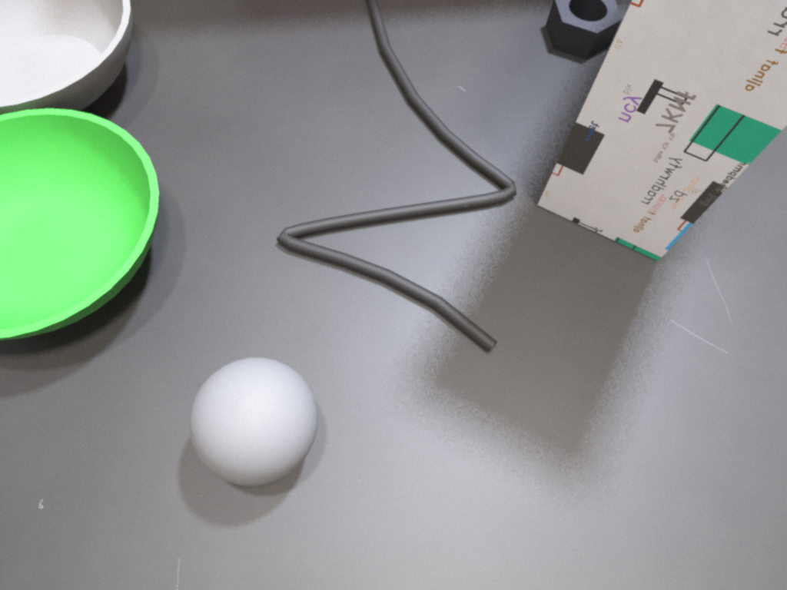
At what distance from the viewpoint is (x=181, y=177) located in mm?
263

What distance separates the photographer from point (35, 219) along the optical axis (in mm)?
246

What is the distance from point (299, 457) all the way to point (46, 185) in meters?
0.17

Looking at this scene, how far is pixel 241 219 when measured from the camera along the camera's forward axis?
0.835 feet

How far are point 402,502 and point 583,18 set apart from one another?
0.27 metres

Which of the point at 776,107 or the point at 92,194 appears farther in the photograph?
the point at 92,194

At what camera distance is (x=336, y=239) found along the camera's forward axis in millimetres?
252

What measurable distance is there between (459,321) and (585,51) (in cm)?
17.3

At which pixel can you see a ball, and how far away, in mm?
[253,422], 174 mm

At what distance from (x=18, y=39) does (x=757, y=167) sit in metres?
0.38

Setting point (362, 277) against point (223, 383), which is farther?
point (362, 277)

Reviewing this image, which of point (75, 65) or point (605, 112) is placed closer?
point (605, 112)

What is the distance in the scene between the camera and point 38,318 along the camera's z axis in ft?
0.73

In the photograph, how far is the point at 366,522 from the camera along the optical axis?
0.664 feet

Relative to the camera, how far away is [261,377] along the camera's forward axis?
0.18 metres

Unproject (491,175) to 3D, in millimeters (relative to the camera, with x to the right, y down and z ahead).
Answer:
(46, -56, 265)

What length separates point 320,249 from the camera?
243 mm

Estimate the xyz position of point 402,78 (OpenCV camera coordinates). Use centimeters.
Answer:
(0.4, -10.9, 28.7)
